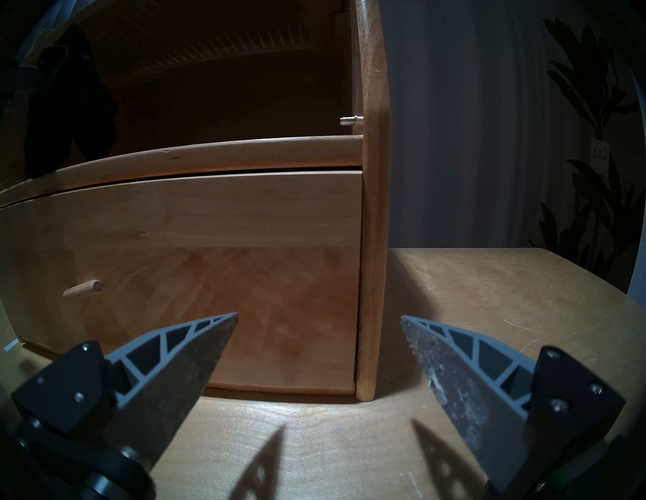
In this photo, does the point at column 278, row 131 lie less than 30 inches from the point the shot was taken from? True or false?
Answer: True
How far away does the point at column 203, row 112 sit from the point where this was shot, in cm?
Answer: 43.6 centimeters
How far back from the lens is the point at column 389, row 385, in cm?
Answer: 17.3 centimeters
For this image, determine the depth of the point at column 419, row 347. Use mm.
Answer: 92 millimeters
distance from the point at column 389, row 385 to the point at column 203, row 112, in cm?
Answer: 52.4 centimeters
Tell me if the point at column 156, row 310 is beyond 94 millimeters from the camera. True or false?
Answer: True
